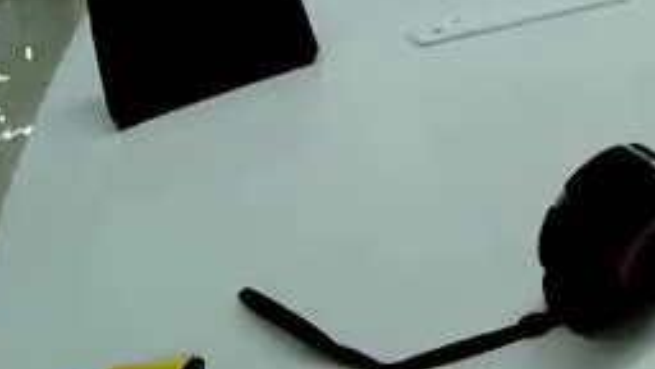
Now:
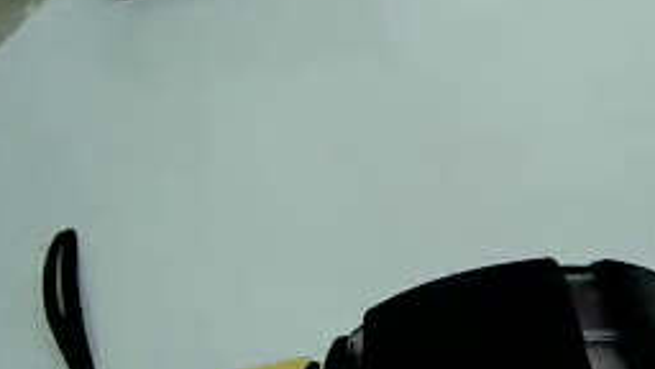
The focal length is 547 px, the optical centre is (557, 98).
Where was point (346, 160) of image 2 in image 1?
[416, 184]
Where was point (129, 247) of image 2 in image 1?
[298, 280]
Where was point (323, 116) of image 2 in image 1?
[380, 166]
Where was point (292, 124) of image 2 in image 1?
[361, 176]
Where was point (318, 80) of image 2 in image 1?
[357, 148]
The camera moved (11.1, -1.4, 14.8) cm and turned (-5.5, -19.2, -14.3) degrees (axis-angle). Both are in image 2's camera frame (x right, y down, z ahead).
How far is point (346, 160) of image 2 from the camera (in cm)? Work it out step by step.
Same point in image 1: (416, 184)
Lens distortion: too large to triangulate
Depth by eye ≈ 22.3 cm
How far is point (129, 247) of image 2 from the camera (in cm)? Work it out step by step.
Same point in image 1: (298, 280)
Lens distortion: too large to triangulate
Depth by eye ≈ 16.8 cm
